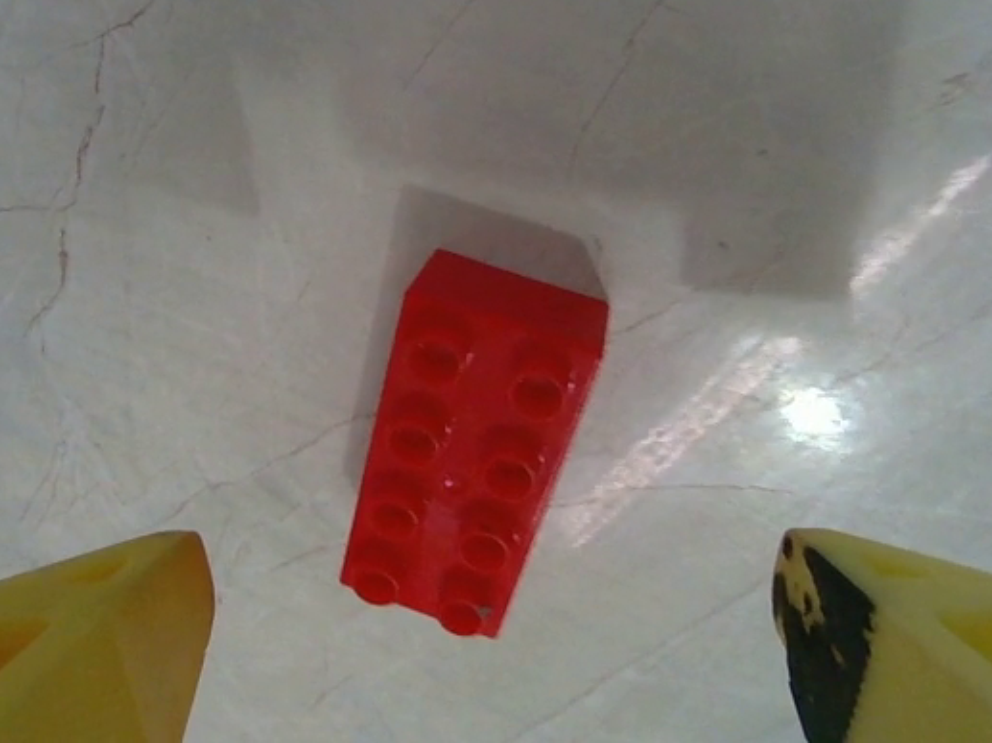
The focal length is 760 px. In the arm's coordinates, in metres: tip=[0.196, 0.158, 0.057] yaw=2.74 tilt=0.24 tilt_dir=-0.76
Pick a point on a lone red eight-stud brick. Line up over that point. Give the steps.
Lone red eight-stud brick: pixel (478, 436)
Where the gripper would land: (530, 439)
Error right in the image ≈ -0.009 m
Error up in the image ≈ 0.000 m
Image right, in the arm's axes = (cos(yaw), sin(yaw)) = (cos(2.74), sin(2.74)) = (-0.920, 0.391)
Image up, in the arm's axes = (-sin(yaw), cos(yaw)) = (-0.391, -0.920)
Move = error right × image right + error up × image up = -0.009 × (-0.920, 0.391) + 0.000 × (-0.391, -0.920) = (0.008, -0.004) m
New position = tip + move = (0.196, 0.158) + (0.008, -0.004) = (0.204, 0.154) m
Distance to move = √(0.008² + (-0.004)²) = 0.009 m
Lined up before the move (within 0.02 m)? 0.009 < 0.02, so yes
